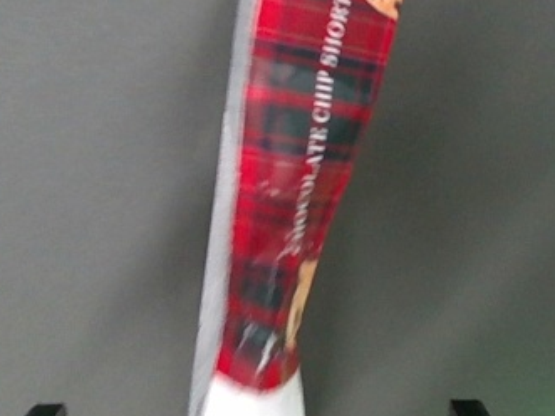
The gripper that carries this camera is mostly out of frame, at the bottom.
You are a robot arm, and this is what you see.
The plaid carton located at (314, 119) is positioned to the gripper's right.
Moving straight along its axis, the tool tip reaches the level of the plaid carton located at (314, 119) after 2.2 centimetres.
